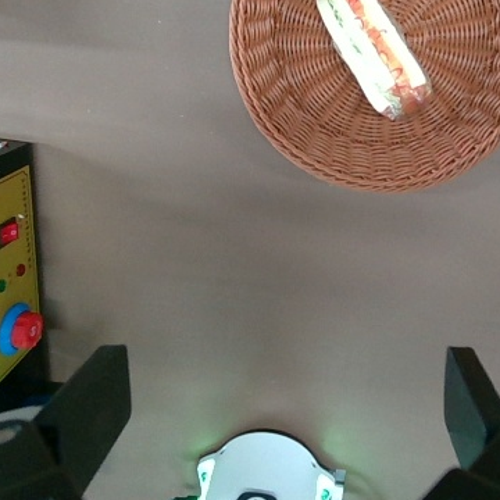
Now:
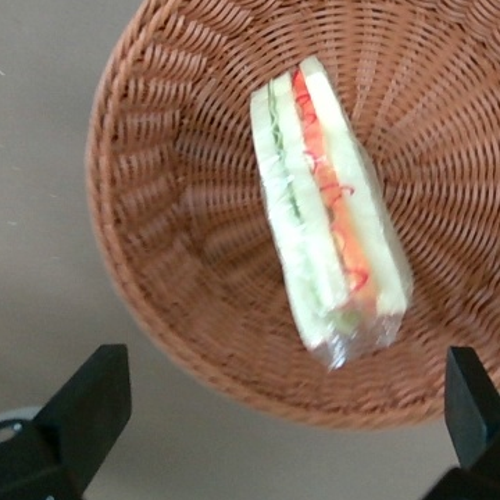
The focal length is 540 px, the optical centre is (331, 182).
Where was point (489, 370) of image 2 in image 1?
[490, 133]
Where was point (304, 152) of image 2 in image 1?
[355, 18]
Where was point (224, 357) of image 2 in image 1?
[330, 161]
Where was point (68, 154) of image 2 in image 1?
[209, 63]
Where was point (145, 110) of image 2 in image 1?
[255, 20]
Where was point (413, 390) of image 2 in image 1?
[447, 158]
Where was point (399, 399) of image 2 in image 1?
[440, 164]
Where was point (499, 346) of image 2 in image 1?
[493, 119]
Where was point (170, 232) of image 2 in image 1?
[282, 95]
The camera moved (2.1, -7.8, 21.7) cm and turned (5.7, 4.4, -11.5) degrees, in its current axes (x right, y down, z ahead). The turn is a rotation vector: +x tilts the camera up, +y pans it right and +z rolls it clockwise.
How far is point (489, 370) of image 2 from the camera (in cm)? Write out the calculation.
In image 1: (490, 133)
Lens distortion: small
With the camera's turn undone = (490, 133) rotated by (-5.7, -4.4, 11.5) degrees = (447, 215)
Shift in y = 215 − 370 = -155 px
Pixels from centre = 215 − 182 = 33 px
Depth = (focal length × move down − pixels from centre × move ahead) ÷ shift = (540 × (-7.8) − 33 × 21.7) ÷ (-155) = (-4212 − 716.1) ÷ (-155) = -4928.1 ÷ (-155) = 31.8 cm
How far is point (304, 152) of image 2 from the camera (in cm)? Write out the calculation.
In image 1: (355, 18)
Lens distortion: small
With the camera's turn undone = (355, 18) rotated by (-5.7, -4.4, 11.5) degrees = (340, 79)
Shift in y = 79 − 152 = -73 px
Pixels from centre = 79 − 182 = -103 px
Depth = (focal length × move down − pixels from centre × move ahead) ÷ shift = (540 × (-7.8) − (-103) × 21.7) ÷ (-73) = (-4212 − (-2235.1)) ÷ (-73) = -1976.9 ÷ (-73) = 27.1 cm
